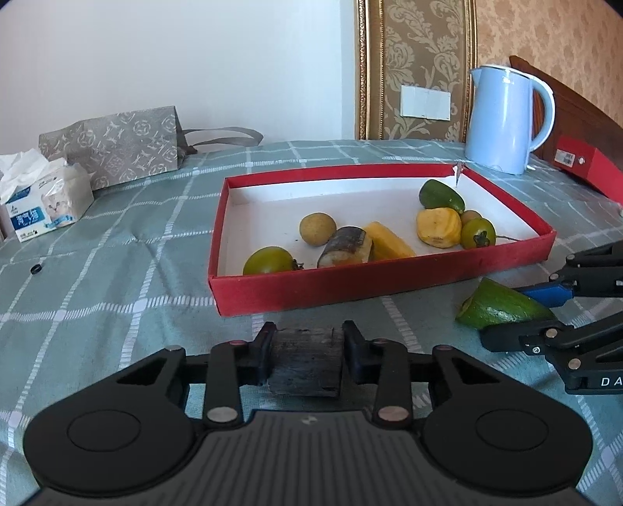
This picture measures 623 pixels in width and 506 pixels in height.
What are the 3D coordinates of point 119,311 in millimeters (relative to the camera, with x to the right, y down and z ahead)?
(-144, 39, 185)

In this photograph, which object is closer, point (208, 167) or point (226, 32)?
point (208, 167)

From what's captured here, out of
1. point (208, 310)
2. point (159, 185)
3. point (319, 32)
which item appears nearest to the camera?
point (208, 310)

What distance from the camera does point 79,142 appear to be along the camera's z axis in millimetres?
359

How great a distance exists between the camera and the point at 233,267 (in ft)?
0.74

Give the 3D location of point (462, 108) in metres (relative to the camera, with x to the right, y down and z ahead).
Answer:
(0.471, -0.464, 0.713)

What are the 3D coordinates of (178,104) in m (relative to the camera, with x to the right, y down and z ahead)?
(-0.341, -0.409, 0.633)

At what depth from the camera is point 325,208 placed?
31.0 centimetres

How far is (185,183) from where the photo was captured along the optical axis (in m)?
0.41

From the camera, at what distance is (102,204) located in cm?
37.1

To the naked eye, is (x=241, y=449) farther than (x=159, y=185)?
No

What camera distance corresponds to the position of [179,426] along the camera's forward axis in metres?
0.05

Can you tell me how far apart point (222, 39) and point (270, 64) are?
148 millimetres

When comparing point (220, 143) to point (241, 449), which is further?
point (220, 143)

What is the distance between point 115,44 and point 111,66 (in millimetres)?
65

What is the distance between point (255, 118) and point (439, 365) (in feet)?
2.53

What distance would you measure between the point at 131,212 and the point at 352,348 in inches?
13.72

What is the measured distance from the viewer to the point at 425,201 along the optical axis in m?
0.30

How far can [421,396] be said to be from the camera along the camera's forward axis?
0.13 metres

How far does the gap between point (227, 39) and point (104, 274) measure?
0.68 m

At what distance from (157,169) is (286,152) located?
0.24m

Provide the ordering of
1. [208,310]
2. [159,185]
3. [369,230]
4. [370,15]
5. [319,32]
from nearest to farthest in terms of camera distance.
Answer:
[208,310] < [369,230] < [159,185] < [370,15] < [319,32]

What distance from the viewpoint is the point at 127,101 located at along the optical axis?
1.912ft
